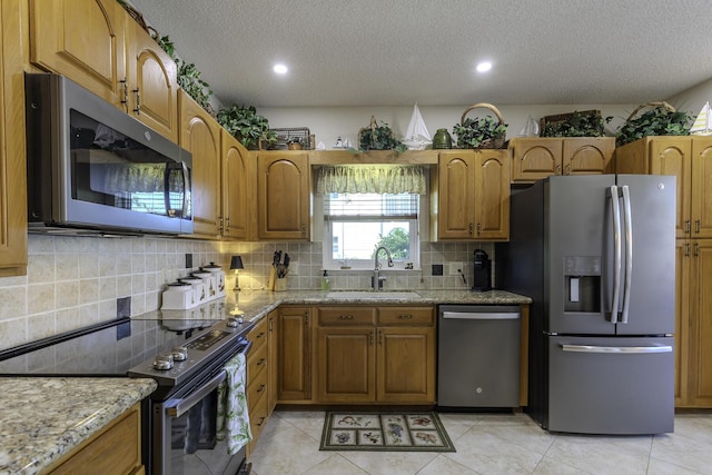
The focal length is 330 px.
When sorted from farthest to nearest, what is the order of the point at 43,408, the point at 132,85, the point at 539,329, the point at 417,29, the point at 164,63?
the point at 539,329 → the point at 417,29 → the point at 164,63 → the point at 132,85 → the point at 43,408

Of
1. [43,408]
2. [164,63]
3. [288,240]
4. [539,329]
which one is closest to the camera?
[43,408]

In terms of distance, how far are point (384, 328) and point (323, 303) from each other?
52cm

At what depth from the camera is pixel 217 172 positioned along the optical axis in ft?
7.21

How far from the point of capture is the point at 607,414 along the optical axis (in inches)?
88.8

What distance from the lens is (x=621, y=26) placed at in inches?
79.7

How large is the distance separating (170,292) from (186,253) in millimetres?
417

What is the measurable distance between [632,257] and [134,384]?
2835mm

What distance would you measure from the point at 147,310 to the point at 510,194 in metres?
2.85

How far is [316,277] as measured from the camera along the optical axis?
3170 millimetres

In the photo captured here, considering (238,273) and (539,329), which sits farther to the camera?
(238,273)

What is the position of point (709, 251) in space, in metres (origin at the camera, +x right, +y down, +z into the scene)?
(2.65, 0.11, 2.47)

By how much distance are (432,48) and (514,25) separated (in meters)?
0.50

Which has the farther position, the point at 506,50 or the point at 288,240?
the point at 288,240

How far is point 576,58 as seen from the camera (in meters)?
2.37

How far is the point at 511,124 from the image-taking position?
3.16 m

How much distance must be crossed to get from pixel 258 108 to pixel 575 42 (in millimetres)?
2582

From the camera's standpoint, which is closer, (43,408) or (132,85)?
(43,408)

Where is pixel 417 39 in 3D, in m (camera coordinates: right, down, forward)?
(0.40, -1.28, 2.13)

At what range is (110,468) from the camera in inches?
33.0

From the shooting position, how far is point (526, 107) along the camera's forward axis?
3.15 metres

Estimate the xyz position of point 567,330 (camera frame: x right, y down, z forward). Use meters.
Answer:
(1.47, 0.65, 2.28)

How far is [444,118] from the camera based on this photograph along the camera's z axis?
124 inches
